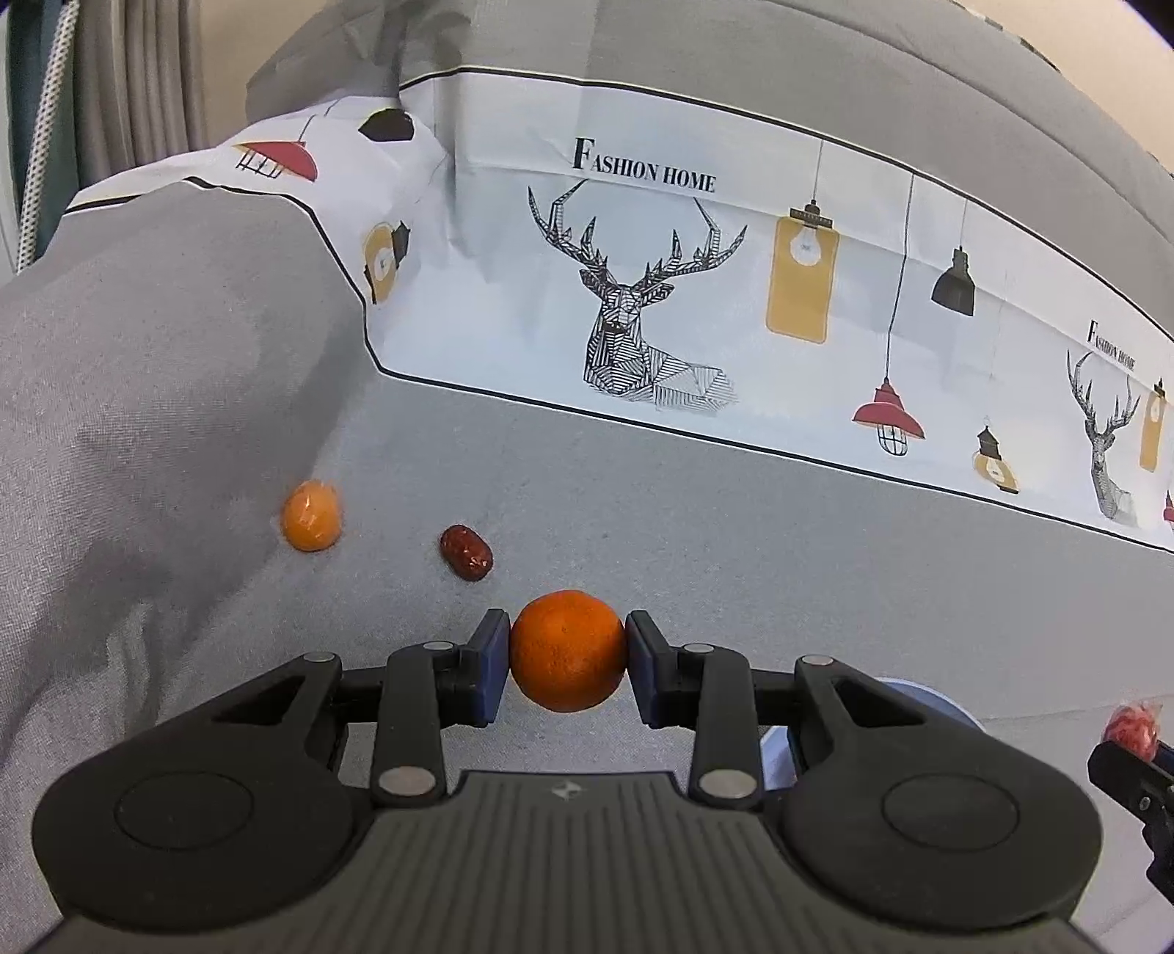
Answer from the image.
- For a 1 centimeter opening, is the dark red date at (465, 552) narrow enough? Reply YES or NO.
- NO
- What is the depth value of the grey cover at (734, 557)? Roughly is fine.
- About 32 centimeters
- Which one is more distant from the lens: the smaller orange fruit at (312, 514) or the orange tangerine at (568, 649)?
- The smaller orange fruit
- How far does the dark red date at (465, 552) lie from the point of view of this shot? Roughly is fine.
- About 28 centimeters
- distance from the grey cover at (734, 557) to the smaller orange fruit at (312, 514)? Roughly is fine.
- About 25 centimeters
